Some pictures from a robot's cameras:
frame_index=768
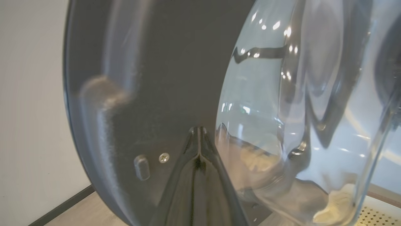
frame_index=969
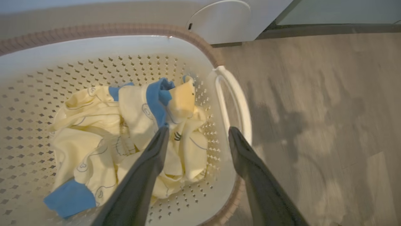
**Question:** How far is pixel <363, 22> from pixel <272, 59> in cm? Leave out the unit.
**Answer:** 24.8

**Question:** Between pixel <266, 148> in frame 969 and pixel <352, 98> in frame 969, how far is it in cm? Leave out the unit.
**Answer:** 37.1

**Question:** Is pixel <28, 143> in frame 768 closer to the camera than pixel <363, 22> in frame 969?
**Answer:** no

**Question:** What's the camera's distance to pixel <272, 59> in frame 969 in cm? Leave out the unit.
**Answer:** 40.7

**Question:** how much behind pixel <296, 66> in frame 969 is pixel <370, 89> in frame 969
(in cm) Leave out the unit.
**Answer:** 8.2

